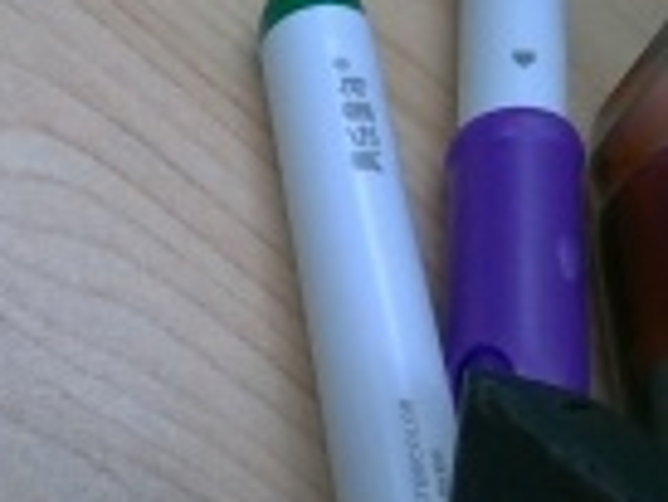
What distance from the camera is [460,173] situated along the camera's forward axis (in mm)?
149

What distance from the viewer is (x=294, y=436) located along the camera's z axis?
129mm

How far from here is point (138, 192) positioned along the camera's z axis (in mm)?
139

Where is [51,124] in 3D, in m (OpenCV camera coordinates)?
(-0.037, -0.017, 0.139)

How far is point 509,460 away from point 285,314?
0.186 feet

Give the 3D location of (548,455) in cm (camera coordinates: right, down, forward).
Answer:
(1.5, 1.5, 8.1)

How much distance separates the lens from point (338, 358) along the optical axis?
0.403 feet

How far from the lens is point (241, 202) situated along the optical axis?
145 millimetres

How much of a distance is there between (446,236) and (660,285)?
0.029 metres

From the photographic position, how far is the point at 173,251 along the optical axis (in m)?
0.136

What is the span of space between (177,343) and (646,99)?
0.065 meters

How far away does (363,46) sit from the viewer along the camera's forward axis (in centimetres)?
14.9

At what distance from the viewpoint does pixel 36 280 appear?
0.413ft

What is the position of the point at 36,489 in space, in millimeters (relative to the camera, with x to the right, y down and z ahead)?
(-32, 26, 112)

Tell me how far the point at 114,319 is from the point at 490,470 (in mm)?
56

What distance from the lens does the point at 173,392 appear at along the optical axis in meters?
0.125
